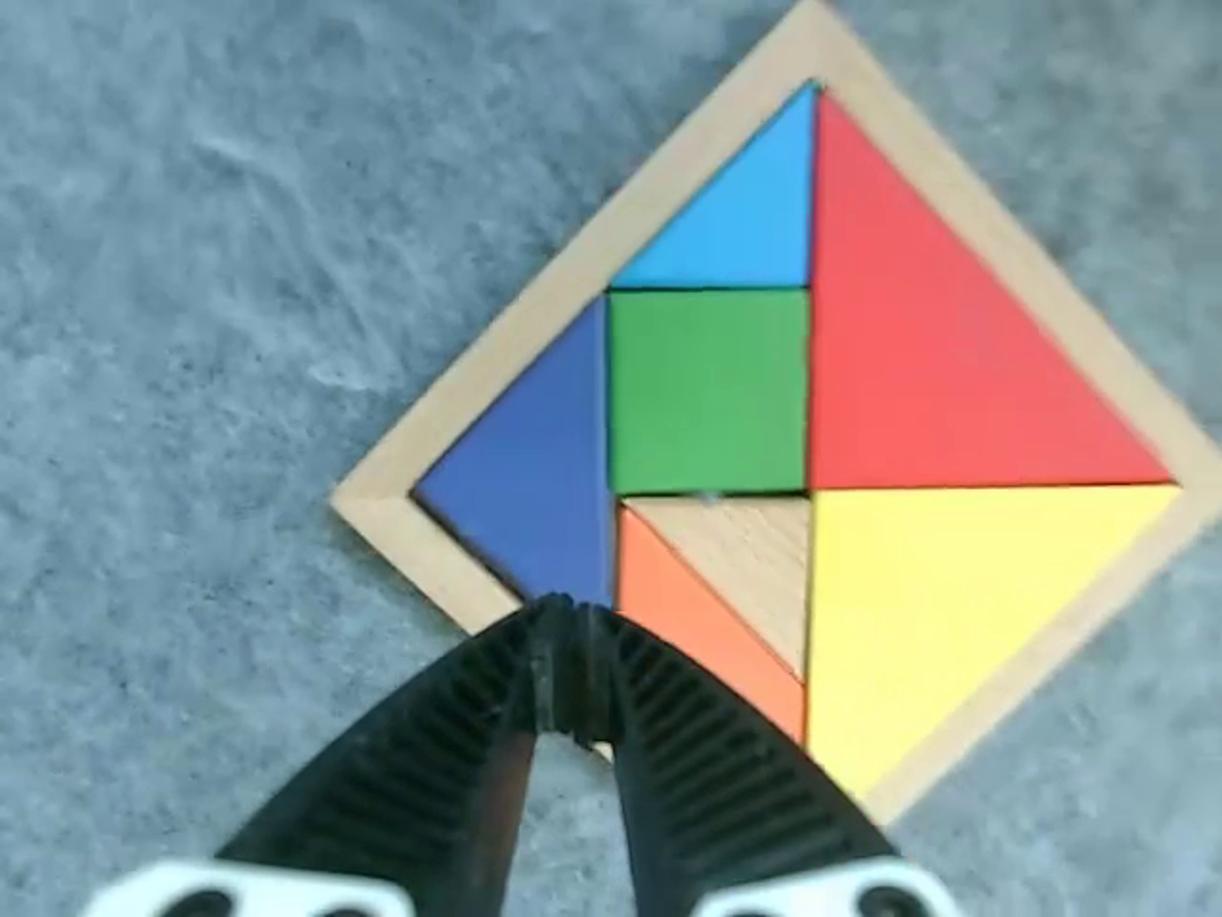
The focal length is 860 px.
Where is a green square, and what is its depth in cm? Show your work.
Pixel: (709, 390)
Edges: (708, 289), (708, 491)
Size in the image = 491 - 289 = 202 px
Actual size: about 3.6 cm
Depth = focal length * actual size / size in the image = 860 * 3.6 / 202 = 15.3 cm
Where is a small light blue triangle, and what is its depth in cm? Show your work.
Pixel: (747, 209)
Edges: (709, 183), (807, 280)
Size in the image = sqrt((807 - 709)^2 + (280 - 183)^2) = 138 px
Actual size: about 2.4 cm
Depth = focal length * actual size / size in the image = 860 * 2.4 / 138 = 15.0 cm
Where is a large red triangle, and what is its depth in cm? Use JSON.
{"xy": [936, 344], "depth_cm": 15.3}
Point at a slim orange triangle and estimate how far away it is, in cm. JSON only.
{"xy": [697, 621], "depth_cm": 15.7}
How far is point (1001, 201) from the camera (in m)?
0.16
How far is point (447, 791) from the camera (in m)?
0.09
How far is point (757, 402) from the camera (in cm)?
15.2
